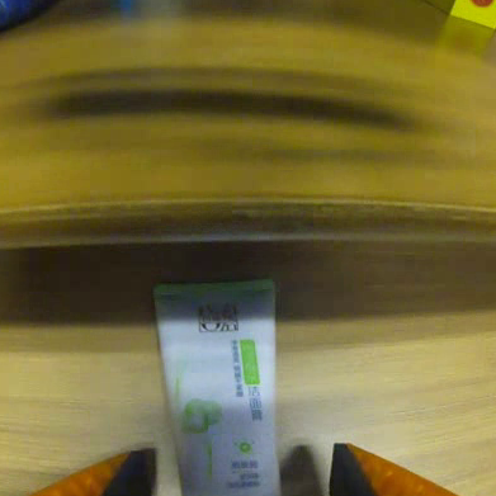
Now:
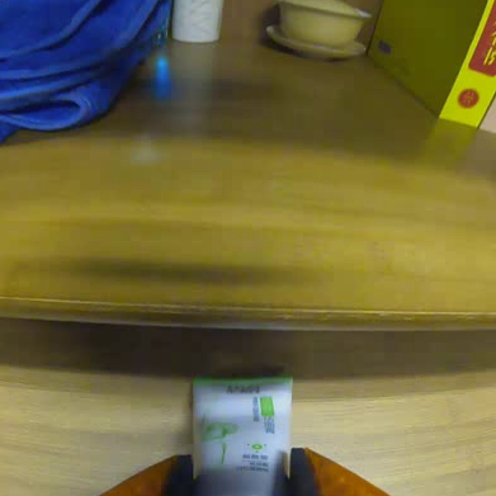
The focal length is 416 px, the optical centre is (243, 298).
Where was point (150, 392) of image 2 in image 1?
[114, 347]
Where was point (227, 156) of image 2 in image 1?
[179, 33]
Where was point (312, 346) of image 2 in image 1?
[315, 275]
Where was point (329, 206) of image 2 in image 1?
[319, 74]
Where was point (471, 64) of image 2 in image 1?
out of view
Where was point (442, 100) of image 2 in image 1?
out of view
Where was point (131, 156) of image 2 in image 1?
[55, 47]
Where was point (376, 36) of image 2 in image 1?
out of view
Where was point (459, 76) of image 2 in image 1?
out of view
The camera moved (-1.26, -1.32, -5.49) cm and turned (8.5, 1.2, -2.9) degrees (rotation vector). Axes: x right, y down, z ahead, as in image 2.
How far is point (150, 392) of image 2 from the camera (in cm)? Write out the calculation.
Same point in image 1: (114, 347)
Lens distortion: too large to triangulate
Estimated depth ≈ 23.2 cm
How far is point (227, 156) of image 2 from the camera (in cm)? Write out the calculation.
Same point in image 1: (179, 33)
Lens distortion: too large to triangulate
Estimated depth ≈ 18.6 cm
